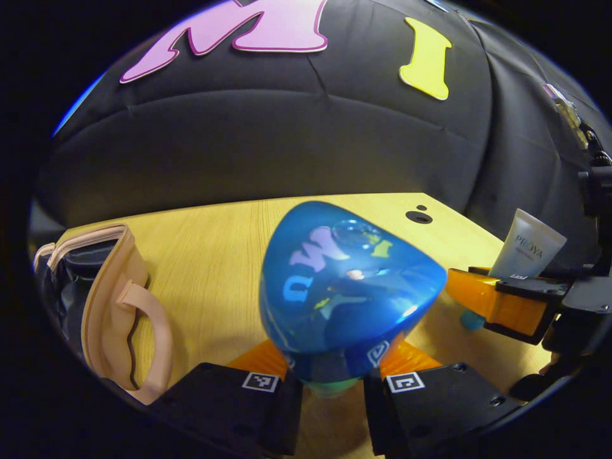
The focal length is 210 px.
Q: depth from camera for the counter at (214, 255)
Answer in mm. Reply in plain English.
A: The counter at (214, 255) has a depth from the camera of 263 mm.
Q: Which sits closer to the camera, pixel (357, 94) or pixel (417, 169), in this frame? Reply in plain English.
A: Weighing pixel (357, 94) against pixel (417, 169) for camera distance, the nearer is pixel (357, 94).
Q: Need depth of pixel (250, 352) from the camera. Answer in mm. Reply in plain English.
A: Relative to the camera, pixel (250, 352) sits at a depth of 94 mm.
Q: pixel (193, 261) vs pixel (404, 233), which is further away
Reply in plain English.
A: Comparing how far pixel (193, 261) and pixel (404, 233) are from the camera, the farther is pixel (404, 233).
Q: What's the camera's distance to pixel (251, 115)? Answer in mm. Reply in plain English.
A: In camera coordinates, pixel (251, 115) has a depth of 277 mm.
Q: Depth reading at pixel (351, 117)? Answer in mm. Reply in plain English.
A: The range from the camera to pixel (351, 117) is 312 mm.
